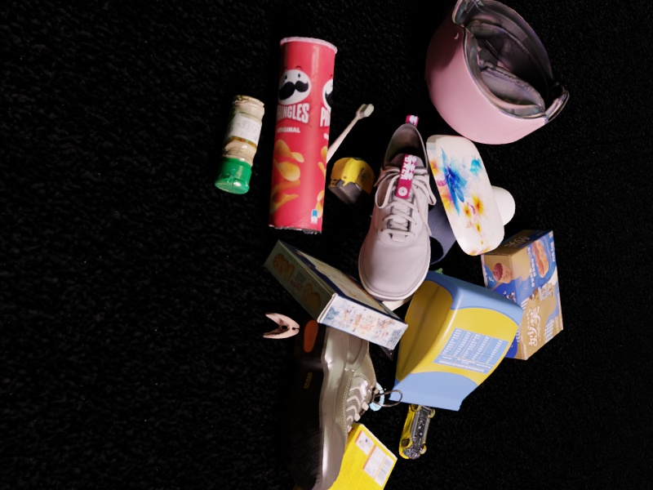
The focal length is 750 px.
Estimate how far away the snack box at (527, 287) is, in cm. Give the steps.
Opposite edges: (514, 235), (528, 359)
Physical span parallel to the image plane ≈ 23.3 cm
Span in pixels = √((528 − 514)² + (359 − 235)²) = 125 px
Distance = focal length × physical span / span in pixels = 750 × 23.3 / 125 = 139.8 cm
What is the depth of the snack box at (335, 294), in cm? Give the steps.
Opposite edges: (268, 256), (398, 342)
Physical span parallel to the image plane ≈ 19.9 cm
Span in pixels = √((398 − 268)² + (342 − 256)²) = 156 px
Distance = focal length × physical span / span in pixels = 750 × 19.9 / 156 = 95.7 cm
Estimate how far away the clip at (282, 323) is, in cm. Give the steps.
Opposite edges: (264, 333), (298, 333)
Physical span parallel to the image plane ≈ 4.4 cm
Span in pixels = 298 − 264 = 34 px
Distance = focal length × physical span / span in pixels = 750 × 4.4 / 34 = 97.1 cm
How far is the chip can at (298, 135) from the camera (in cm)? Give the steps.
Opposite edges: (310, 38), (297, 230)
Physical span parallel to the image plane ≈ 24.2 cm
Span in pixels = √((310 − 297)² + (230 − 38)²) = 192 px
Distance = focal length × physical span / span in pixels = 750 × 24.2 / 192 = 94.5 cm
